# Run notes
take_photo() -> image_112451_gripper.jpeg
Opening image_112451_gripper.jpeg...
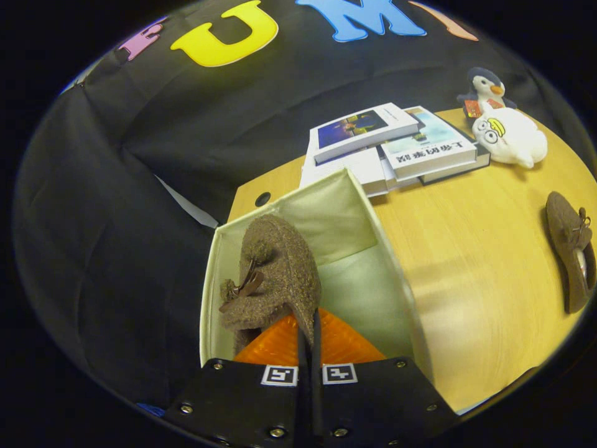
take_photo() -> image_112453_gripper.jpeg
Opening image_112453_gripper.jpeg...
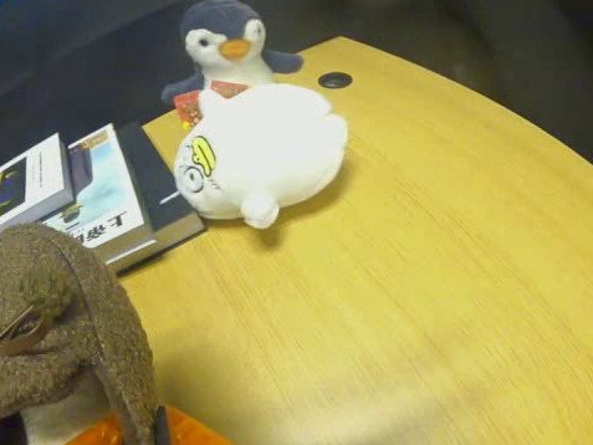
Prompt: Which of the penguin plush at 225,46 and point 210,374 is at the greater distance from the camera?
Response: penguin plush at 225,46

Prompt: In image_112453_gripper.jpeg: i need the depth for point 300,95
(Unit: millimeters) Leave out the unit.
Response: 427

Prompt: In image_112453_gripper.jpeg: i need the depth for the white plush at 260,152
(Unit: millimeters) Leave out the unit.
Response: 397

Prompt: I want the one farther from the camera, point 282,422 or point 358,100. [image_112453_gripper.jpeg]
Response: point 358,100

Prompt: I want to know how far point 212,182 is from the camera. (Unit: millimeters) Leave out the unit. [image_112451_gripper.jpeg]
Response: 793

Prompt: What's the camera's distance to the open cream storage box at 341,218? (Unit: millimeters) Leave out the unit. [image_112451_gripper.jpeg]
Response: 238

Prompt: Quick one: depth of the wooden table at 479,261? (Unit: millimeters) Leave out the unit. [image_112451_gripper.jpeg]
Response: 196

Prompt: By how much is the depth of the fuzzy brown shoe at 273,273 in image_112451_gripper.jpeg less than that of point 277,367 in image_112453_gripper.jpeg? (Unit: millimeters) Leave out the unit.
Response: 192

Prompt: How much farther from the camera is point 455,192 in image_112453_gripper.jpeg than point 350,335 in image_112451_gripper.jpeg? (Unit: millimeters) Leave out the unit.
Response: 345

